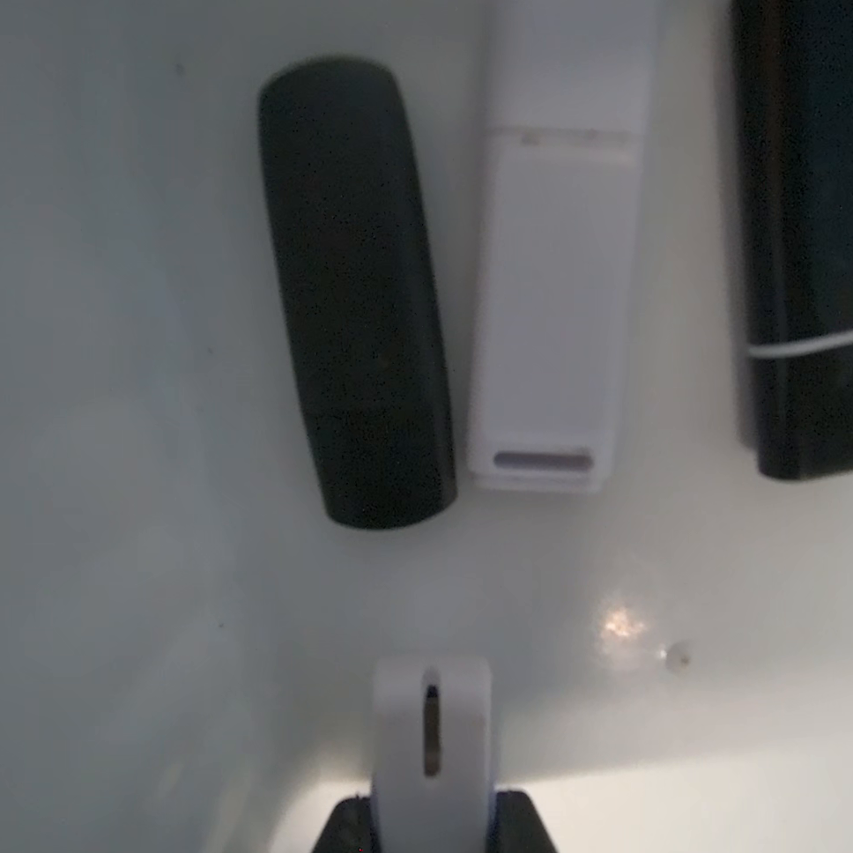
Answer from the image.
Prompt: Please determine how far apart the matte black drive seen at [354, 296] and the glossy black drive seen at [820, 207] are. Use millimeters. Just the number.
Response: 57

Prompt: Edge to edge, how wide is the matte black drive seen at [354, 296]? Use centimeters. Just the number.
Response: 1.9

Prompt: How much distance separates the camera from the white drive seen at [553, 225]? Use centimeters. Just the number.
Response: 7.2

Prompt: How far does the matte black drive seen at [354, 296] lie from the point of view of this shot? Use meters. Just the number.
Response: 0.072

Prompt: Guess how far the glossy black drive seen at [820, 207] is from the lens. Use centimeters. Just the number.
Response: 7.1

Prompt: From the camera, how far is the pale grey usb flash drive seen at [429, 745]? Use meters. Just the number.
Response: 0.081

